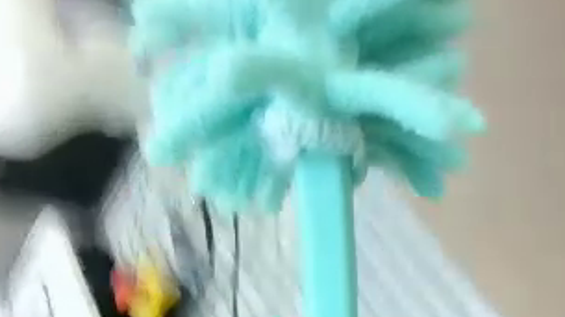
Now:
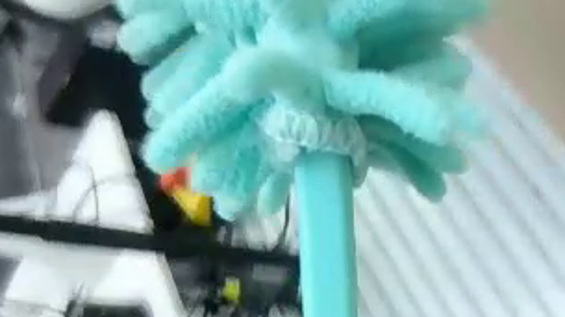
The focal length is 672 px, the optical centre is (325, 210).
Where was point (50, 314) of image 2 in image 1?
out of view
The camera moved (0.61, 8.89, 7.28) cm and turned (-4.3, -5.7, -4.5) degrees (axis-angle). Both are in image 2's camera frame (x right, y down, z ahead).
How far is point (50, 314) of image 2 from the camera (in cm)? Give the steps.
Match in image 1: out of view, so can't triangulate
Depth by eye ≈ 105.1 cm
